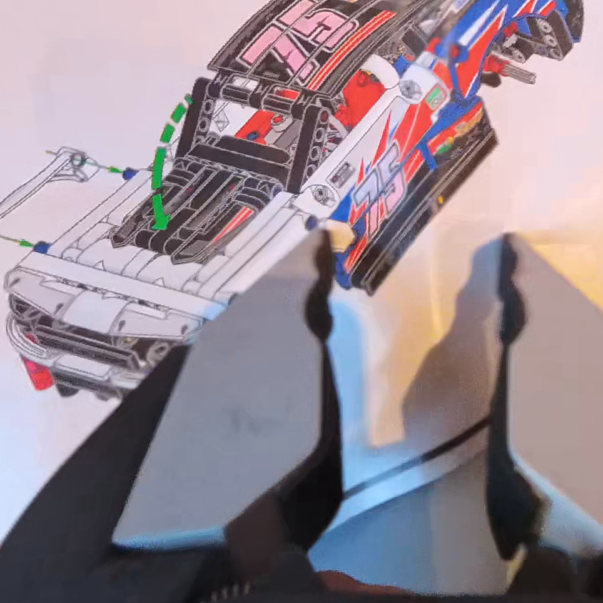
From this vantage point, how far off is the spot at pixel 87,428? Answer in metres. 0.147
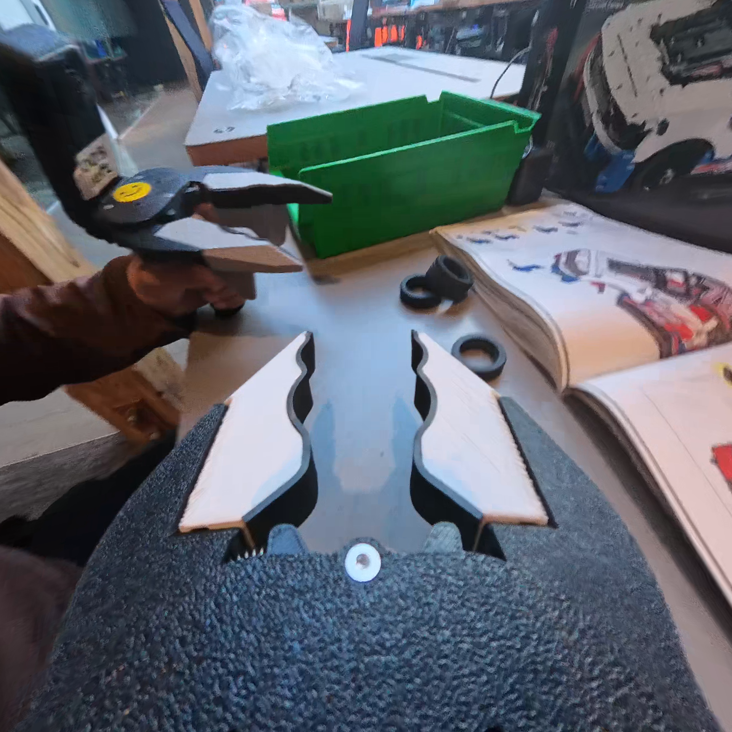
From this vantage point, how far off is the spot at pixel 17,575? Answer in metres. 0.221
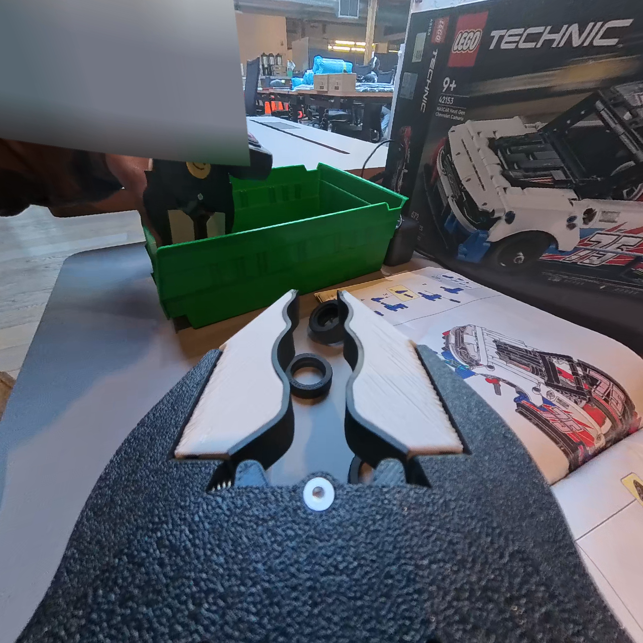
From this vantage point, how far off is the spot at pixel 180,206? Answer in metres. 0.268
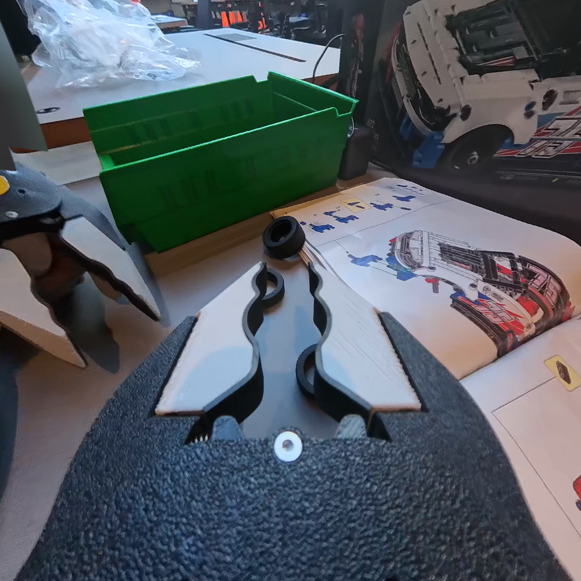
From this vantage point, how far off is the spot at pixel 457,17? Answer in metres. 0.234
